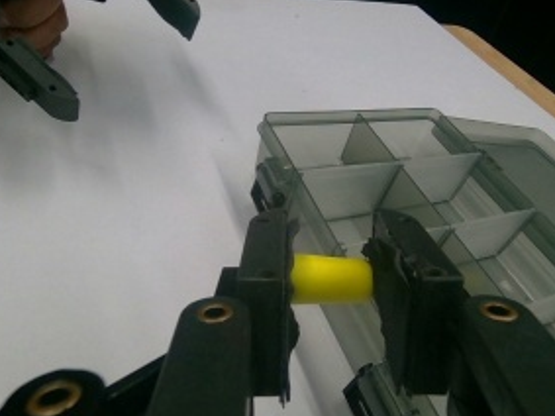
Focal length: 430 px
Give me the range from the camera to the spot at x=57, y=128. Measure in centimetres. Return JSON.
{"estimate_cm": 26.4}
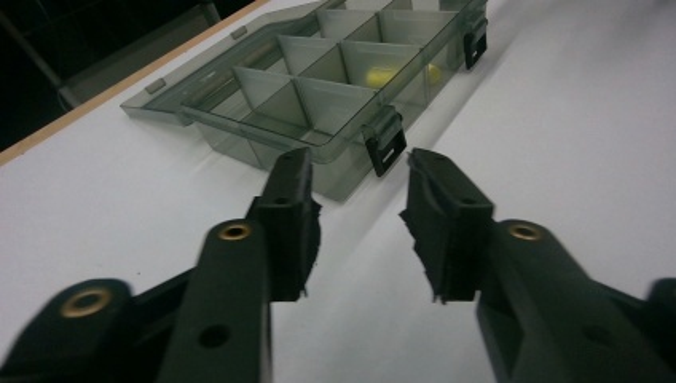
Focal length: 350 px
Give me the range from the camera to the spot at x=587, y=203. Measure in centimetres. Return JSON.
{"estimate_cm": 15.5}
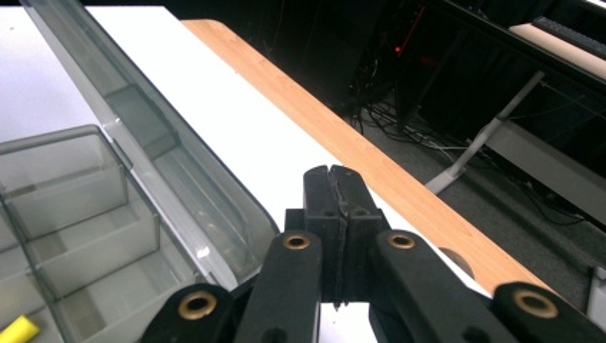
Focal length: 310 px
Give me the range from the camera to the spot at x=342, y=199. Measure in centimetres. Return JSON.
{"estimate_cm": 9.0}
